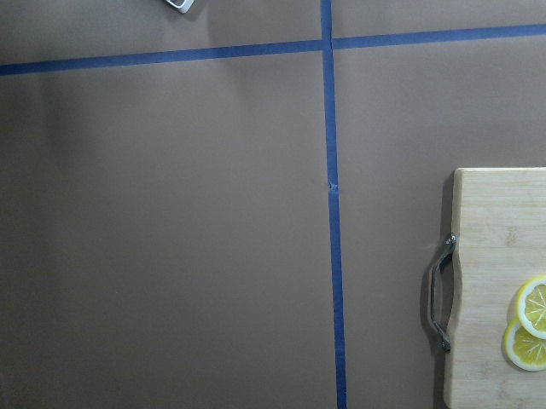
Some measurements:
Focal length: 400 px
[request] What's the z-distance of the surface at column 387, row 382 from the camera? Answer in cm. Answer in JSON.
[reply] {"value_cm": 41.2}
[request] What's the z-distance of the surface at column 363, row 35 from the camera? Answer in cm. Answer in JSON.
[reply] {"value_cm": 37.5}
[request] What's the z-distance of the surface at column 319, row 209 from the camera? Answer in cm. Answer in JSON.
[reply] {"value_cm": 39.6}
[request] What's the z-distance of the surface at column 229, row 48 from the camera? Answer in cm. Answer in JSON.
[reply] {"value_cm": 38.4}
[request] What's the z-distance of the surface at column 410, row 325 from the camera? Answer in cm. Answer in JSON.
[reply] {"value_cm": 40.3}
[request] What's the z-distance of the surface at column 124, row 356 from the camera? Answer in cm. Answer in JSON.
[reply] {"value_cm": 42.7}
